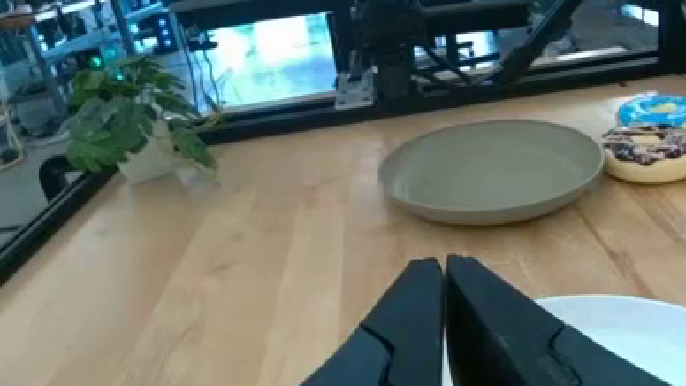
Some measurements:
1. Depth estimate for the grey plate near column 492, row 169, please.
Depth: 531 mm.
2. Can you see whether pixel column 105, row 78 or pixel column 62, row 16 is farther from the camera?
My answer is pixel column 62, row 16.
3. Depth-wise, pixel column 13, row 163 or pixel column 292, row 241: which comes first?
Pixel column 292, row 241.
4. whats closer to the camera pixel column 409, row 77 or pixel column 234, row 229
That's pixel column 234, row 229.
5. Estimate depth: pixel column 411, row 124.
Its depth is about 688 mm.
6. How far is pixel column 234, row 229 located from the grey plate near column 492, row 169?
That's roughly 244 mm.
